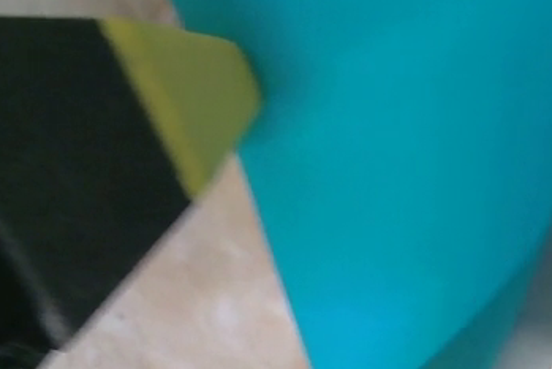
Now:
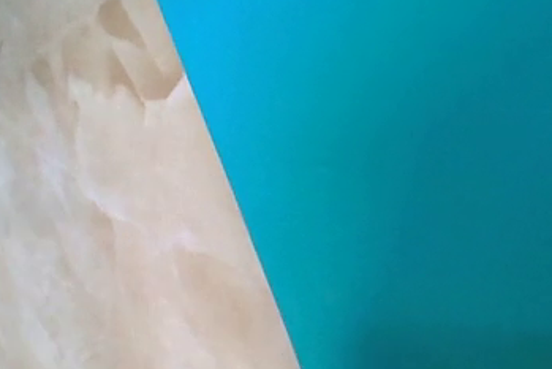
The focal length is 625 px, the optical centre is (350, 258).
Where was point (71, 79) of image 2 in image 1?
hidden
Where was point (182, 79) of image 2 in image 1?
[171, 8]
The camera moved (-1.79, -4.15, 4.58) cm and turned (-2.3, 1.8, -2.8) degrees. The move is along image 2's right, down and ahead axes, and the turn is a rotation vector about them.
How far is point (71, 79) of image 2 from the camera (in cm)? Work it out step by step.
In image 1: hidden, so can't triangulate
Depth by eye ≈ 13.5 cm
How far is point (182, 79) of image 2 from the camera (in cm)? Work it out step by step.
In image 1: (171, 8)
Lens distortion: small
With the camera's turn undone = (171, 8) rotated by (2.3, -1.8, 2.8) degrees = (160, -33)
Parallax in y = -33 − 79 = -112 px
Pixels from centre = -33 − 258 = -291 px
Depth = (focal length × move down − pixels from centre × move ahead) / parallax = (625 × (-4.15) − (-291) × 4.58) / (-112) = (-2593.75 − (-1332.78)) / (-112) = -1260.97 / (-112) = 11.3 cm
